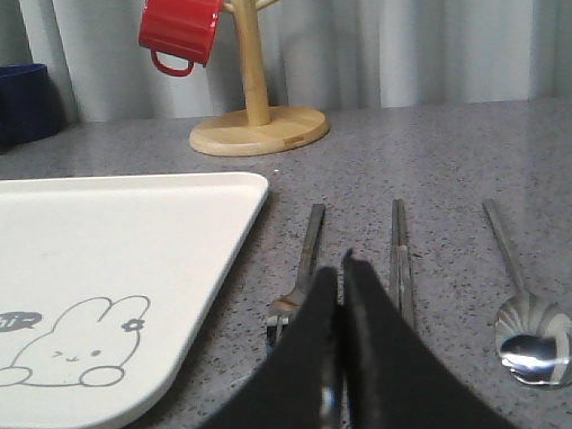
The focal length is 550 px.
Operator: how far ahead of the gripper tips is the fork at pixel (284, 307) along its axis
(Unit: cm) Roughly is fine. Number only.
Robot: 14
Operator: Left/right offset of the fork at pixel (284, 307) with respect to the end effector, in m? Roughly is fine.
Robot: 0.03 left
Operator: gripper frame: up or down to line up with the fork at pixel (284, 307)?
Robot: down
